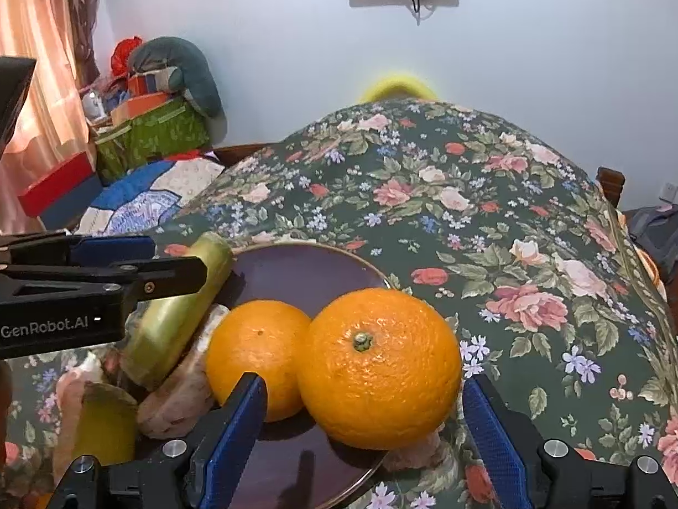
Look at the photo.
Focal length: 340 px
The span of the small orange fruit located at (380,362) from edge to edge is 2.4 in.
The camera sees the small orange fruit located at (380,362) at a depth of 4.6 in.
